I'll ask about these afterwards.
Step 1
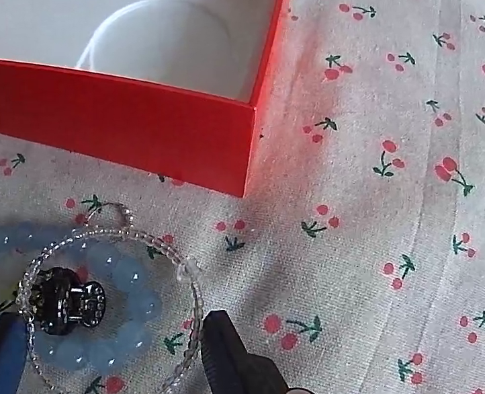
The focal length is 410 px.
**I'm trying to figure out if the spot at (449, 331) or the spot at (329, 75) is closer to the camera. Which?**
The spot at (449, 331).

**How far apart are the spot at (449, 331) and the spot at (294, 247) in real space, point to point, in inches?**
2.6 in.

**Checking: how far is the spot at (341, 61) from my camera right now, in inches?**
6.9 in.

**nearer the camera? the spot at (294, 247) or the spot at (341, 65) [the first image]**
The spot at (294, 247).

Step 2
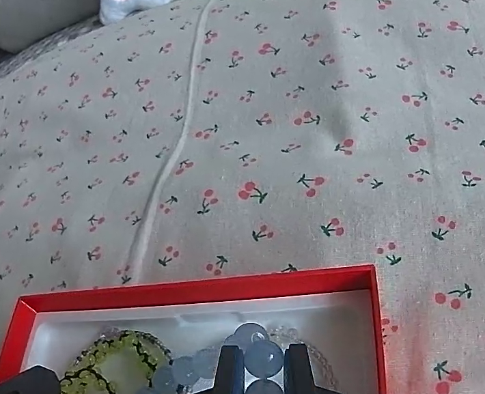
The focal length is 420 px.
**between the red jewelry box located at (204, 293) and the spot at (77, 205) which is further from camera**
The spot at (77, 205).

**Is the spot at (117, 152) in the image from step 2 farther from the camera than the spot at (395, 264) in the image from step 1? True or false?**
True.

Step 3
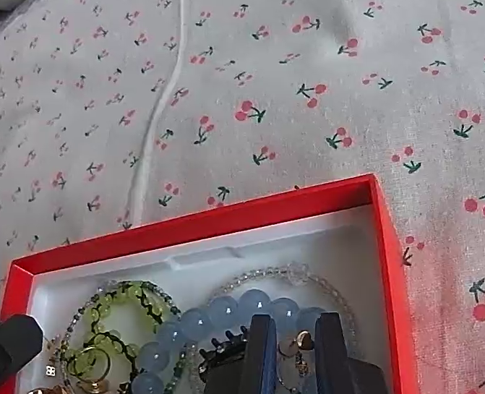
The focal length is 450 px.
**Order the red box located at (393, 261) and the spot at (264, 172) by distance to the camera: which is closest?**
The red box located at (393, 261).

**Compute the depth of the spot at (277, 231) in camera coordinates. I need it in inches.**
6.2 in.

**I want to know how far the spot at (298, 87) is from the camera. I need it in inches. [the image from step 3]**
9.0 in.

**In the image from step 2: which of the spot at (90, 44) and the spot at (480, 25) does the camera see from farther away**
The spot at (90, 44).

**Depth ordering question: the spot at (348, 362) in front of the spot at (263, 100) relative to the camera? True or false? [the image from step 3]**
True.

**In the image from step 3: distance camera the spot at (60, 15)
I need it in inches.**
16.2 in.

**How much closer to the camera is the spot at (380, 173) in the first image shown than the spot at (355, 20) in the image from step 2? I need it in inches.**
6.6 in.

